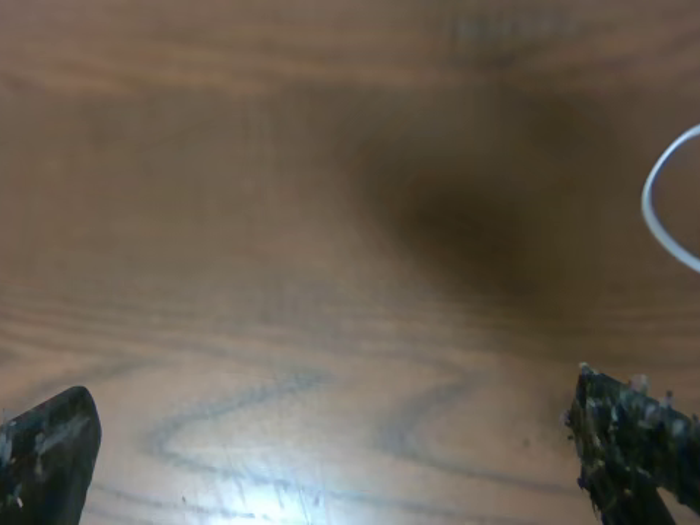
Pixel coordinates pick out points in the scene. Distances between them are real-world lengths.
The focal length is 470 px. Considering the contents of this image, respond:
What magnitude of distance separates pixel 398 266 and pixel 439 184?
5.7 centimetres

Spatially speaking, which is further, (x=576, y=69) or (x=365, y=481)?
(x=576, y=69)

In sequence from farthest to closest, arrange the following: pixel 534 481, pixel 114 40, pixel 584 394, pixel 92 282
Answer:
pixel 114 40
pixel 92 282
pixel 534 481
pixel 584 394

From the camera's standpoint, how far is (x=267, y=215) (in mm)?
293

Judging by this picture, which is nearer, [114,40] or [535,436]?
[535,436]

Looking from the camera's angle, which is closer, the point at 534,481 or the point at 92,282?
the point at 534,481

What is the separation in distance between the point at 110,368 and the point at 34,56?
0.227 m

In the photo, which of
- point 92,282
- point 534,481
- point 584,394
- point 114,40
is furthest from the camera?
point 114,40

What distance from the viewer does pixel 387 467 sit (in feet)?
0.872

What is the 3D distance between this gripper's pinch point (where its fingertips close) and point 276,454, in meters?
0.192

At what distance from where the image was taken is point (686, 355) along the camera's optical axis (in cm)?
27.3

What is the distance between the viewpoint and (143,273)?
28.8cm

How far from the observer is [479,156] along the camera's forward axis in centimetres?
29.6

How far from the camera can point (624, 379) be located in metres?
0.271

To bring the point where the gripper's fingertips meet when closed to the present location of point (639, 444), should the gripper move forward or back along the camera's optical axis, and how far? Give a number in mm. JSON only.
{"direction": "back", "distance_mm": 19}

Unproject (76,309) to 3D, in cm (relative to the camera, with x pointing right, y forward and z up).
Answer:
(-17.1, 28.5, -3.0)

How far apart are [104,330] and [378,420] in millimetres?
175

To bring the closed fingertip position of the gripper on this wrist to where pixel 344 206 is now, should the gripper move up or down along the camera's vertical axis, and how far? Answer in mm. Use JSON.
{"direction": "up", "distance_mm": 69}

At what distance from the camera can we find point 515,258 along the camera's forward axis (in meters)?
0.285

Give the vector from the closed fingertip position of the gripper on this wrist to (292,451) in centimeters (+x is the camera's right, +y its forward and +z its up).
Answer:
(-2.7, 17.3, -7.3)

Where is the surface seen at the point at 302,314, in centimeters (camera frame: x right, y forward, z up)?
(-2.9, 28.2, -3.1)

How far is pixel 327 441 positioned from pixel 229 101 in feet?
0.727

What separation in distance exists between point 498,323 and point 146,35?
0.299m

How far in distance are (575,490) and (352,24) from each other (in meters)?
0.311

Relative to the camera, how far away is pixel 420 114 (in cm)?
30.2

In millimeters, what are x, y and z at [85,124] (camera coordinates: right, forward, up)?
(-179, 307, 93)

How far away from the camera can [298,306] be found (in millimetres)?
283
